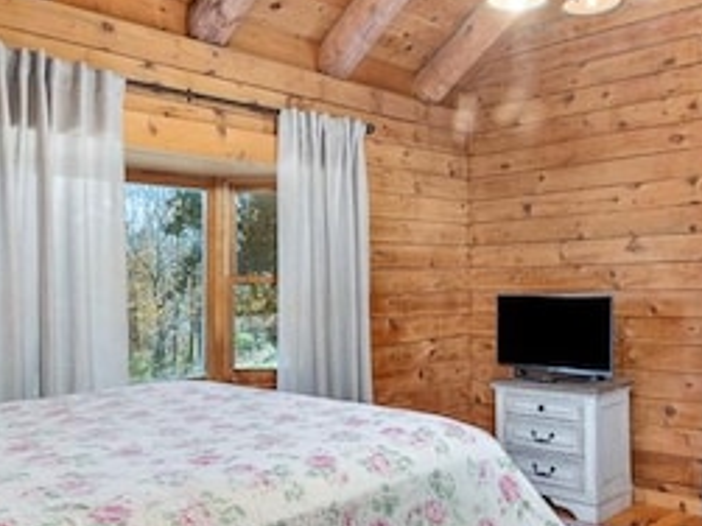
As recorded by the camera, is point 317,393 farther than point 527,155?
No

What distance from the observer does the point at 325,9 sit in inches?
147

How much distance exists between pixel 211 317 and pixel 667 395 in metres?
2.39

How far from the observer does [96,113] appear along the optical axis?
301 cm

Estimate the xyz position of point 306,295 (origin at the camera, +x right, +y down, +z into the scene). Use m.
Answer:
(-0.21, 0.17, 3.64)

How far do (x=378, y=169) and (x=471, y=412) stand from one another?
1.66m

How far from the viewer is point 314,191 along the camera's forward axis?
146 inches

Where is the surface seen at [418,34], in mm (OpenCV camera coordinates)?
(391, -1272, 4117)

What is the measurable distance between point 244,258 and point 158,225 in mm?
500

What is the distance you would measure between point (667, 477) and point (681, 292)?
3.17 ft

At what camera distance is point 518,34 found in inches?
173

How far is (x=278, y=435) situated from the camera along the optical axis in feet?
5.58

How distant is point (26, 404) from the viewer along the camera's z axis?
87.7 inches

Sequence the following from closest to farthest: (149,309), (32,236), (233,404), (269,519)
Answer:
(269,519)
(233,404)
(32,236)
(149,309)

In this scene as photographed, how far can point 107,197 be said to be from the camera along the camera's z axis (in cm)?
301

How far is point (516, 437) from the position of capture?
12.5 feet

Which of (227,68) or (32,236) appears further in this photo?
(227,68)

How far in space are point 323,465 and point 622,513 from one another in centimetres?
273

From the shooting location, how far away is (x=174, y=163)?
353 centimetres

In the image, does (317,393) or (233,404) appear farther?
(317,393)

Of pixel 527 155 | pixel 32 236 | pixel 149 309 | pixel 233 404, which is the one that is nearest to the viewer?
pixel 233 404

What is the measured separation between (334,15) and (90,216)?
1.67 m

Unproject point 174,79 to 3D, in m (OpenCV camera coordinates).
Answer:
(-0.78, -0.81, 3.34)
